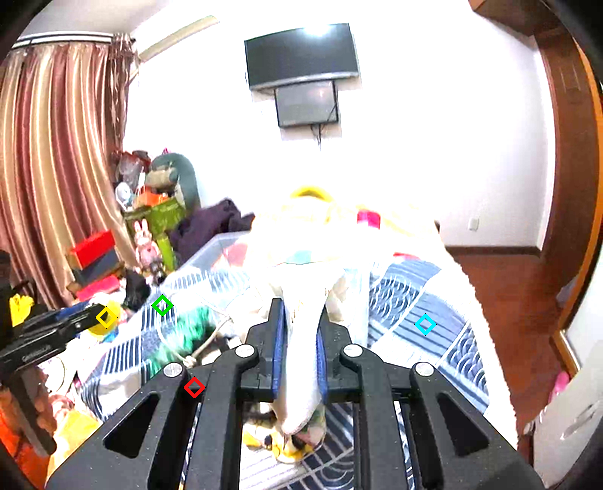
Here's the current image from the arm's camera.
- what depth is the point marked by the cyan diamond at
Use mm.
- 217 millimeters
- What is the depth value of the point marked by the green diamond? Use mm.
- 366 millimeters
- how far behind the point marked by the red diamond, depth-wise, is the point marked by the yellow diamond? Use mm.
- 107 millimeters
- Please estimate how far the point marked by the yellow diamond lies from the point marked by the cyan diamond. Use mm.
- 335 millimeters
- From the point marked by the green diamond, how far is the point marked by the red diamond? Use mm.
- 373 millimeters
